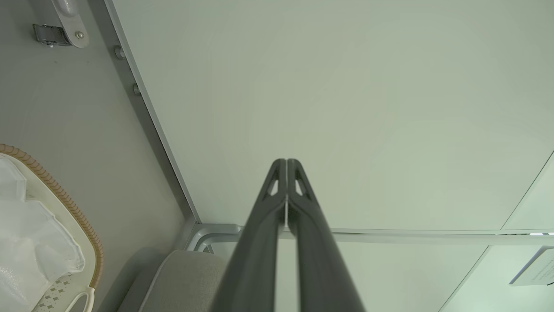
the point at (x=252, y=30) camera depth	50.2 cm
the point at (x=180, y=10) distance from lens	49.5 cm
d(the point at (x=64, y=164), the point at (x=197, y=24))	41.7 cm
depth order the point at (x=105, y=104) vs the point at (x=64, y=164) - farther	the point at (x=105, y=104)
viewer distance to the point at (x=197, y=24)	50.7 cm
